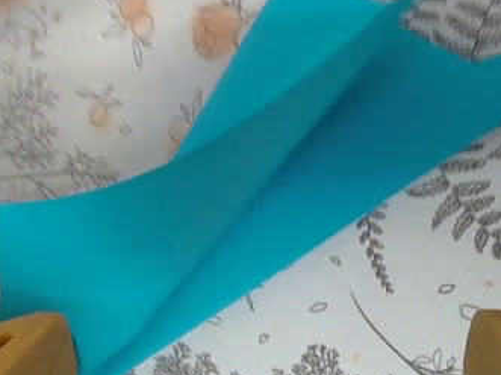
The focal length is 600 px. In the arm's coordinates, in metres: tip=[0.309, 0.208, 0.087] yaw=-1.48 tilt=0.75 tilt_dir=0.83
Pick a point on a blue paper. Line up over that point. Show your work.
Blue paper: pixel (333, 108)
Spot straight below the gripper: (418, 271)
Gap right in the picture ≈ -0.020 m
Gap up in the picture ≈ 0.043 m
Picture right, in the arm's axes = (cos(yaw), sin(yaw)) = (cos(-1.48), sin(-1.48)) = (0.091, -0.996)
Picture up, in the arm's axes = (-sin(yaw), cos(yaw)) = (0.996, 0.091)
Move = gap right * picture right + gap up * picture up = -0.020 * (0.091, -0.996) + 0.043 * (0.996, 0.091) = (0.041, 0.024) m
New position = tip + move = (0.309, 0.208) + (0.041, 0.024) = (0.350, 0.232) m
Length of the move = sqrt(0.041^2 + 0.024^2) = 0.048 m
Lined up before the move (within 0.02 m)? 0.048 >= 0.02, so no
